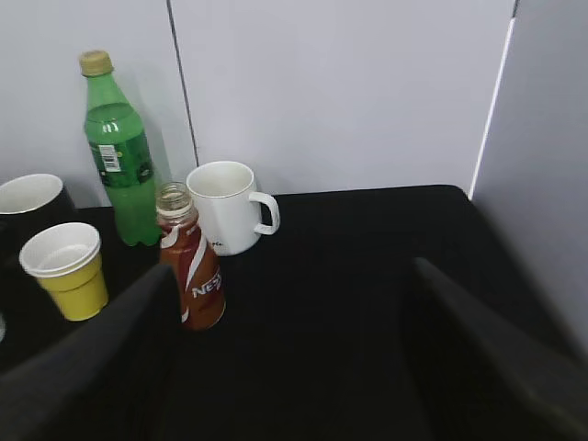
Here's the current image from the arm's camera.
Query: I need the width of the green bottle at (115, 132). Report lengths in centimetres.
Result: approx. 5.6 cm
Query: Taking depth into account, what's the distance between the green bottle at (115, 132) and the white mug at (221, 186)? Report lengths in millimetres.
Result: approx. 145 mm
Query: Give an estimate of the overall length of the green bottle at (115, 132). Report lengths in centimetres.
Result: approx. 22.1 cm
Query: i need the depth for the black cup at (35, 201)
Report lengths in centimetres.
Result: approx. 54.1 cm
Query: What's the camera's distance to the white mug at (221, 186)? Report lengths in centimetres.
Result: approx. 57.4 cm
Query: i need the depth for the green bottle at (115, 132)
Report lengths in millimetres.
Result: approx. 480 mm
